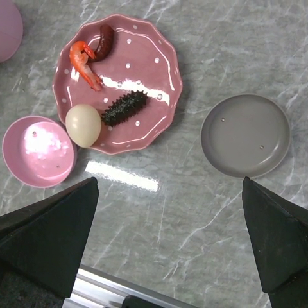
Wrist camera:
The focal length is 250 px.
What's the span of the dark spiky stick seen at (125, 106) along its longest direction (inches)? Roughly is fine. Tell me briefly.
I make the dark spiky stick seen at (125, 106) about 3 inches.
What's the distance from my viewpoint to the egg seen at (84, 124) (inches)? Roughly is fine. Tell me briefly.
14 inches or so.
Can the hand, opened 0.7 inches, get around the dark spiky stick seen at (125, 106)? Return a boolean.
false
